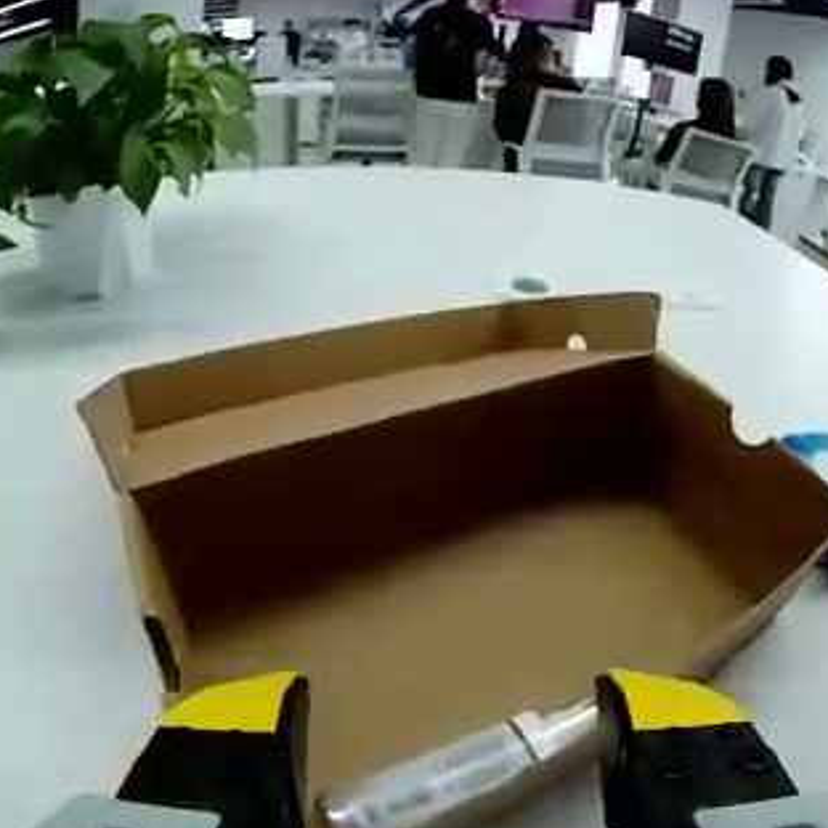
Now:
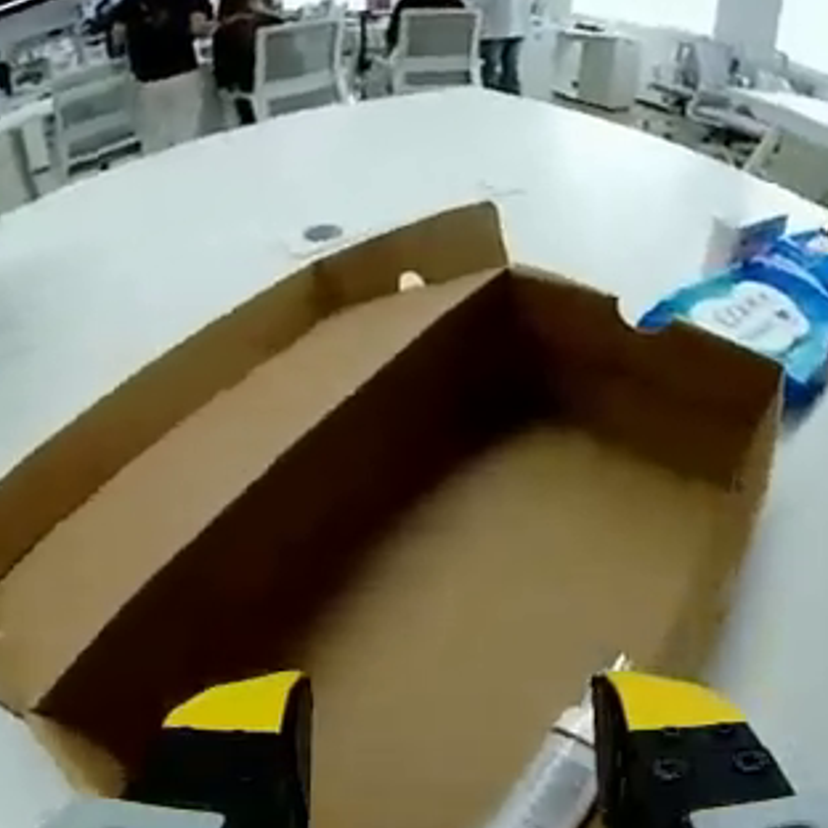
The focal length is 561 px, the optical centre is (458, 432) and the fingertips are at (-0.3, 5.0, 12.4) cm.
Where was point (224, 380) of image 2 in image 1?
[396, 365]
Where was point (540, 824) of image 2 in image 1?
[452, 786]
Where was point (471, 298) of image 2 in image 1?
[607, 365]
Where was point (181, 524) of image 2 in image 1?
[291, 432]
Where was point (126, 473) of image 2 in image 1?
[282, 398]
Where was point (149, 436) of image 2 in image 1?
[314, 381]
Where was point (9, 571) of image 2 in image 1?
[157, 426]
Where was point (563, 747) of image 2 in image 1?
[509, 738]
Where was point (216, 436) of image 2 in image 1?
[363, 395]
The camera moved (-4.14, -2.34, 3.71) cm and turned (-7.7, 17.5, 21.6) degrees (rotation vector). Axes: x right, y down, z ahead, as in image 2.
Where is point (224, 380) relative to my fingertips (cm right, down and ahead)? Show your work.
Same point in image 1: (396, 365)
Lens distortion: too large to triangulate
Depth by eye ≈ 32.2 cm
Right of the camera ≈ -14.3 cm
Down from the camera ≈ -3.2 cm
Offset = (right, down, depth) − fingertips = (-14.3, -3.2, 32.2) − (-0.3, 5.0, 12.4) = (-14.0, -8.2, 19.8) cm
Would closing now pinch that exact spot? no
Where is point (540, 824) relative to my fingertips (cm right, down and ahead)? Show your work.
Same point in image 1: (452, 786)
Lens distortion: large, but it has little effect on this depth
Without the rotation = (452, 786) rotated by (7.7, -17.5, -21.6) degrees = (399, 704)
Shift in x = 399 − 540 = -141 px
Pixels from centre = 399 − 458 = -59 px
Depth = (focal length × move right − pixels from centre × move ahead) ÷ shift = (561 × (-4.14) − (-59) × 3.71) ÷ (-141) = (-2322.54 − (-218.89)) ÷ (-141) = -2103.65 ÷ (-141) = 14.9 cm
Right of the camera ≈ 2.7 cm
Down from the camera ≈ 12.7 cm
Offset = (right, down, depth) − fingertips = (2.7, 12.7, 14.9) − (-0.3, 5.0, 12.4) = (3.0, 7.7, 2.5) cm
Would closing now pinch that exact spot? no
